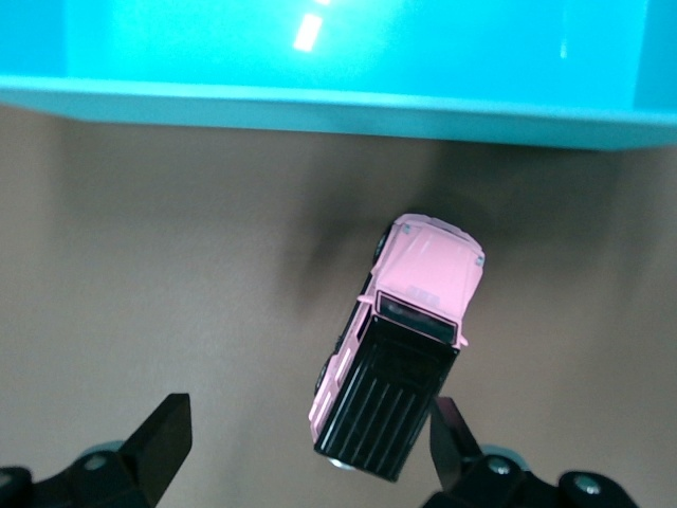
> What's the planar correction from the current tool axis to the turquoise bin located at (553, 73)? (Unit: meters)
Jog 0.12 m to the right and 0.15 m up.
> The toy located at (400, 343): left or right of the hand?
Should be right.
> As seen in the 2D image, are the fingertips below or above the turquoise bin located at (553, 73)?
The fingertips appear below the turquoise bin located at (553, 73) in the 2D image.
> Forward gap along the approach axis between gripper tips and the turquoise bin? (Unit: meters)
About 0.06 m, forward only.
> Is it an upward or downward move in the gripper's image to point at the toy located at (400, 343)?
Up, as the camera sees it.
